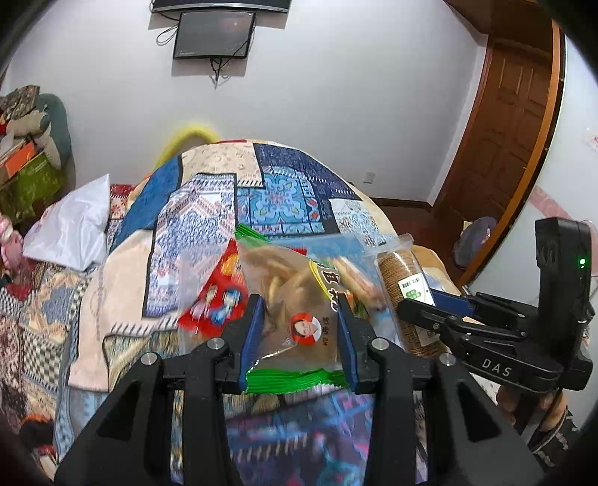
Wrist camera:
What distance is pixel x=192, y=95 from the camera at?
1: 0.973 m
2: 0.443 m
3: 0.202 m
1: 0.973 m
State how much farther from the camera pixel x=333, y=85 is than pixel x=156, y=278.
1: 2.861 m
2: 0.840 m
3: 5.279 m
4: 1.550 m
2: 0.840 m
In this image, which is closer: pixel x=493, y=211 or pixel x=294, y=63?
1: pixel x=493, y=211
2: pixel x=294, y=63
2: pixel x=294, y=63
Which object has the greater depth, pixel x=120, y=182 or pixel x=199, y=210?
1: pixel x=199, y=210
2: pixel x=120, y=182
2: pixel x=120, y=182
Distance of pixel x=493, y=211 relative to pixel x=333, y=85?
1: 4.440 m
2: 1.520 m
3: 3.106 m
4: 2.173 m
2: 1.520 m
